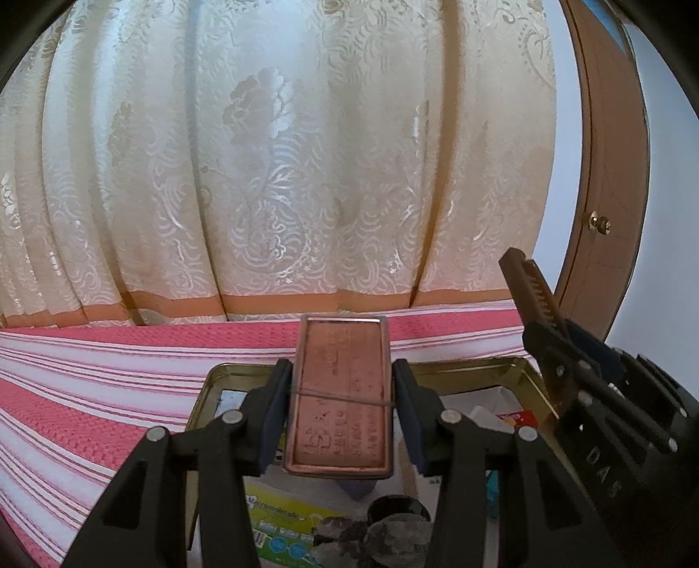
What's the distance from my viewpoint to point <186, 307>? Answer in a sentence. From the lens, point <186, 307> is about 12.3 inches away.
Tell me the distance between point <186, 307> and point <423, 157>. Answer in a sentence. The segment joining point <186, 307> and point <423, 157> has a length of 13.9 inches.
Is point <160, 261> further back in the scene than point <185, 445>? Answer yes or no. Yes.
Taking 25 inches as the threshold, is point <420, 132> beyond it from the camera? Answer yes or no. No.
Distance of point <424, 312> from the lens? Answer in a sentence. Relative to the camera, point <424, 312> sits at a depth of 15.2 inches.
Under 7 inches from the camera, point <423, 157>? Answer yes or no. No.
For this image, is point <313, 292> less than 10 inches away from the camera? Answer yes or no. No.
